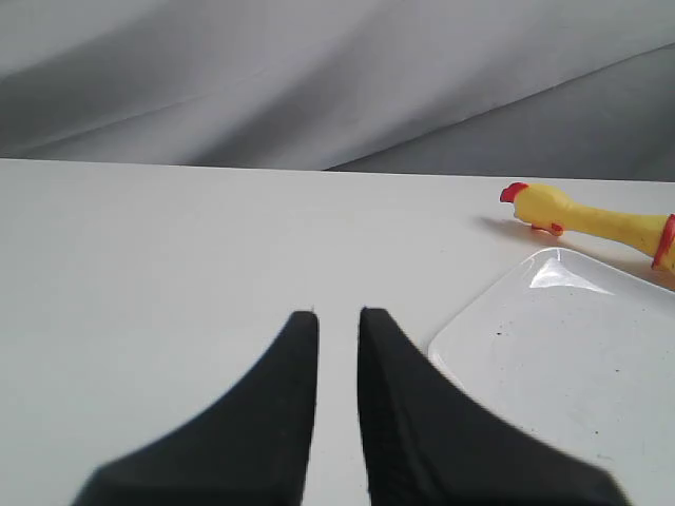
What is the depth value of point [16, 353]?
386 mm
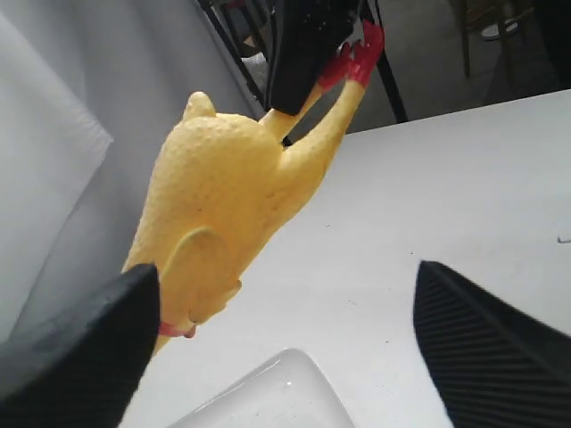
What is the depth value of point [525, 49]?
2178 mm
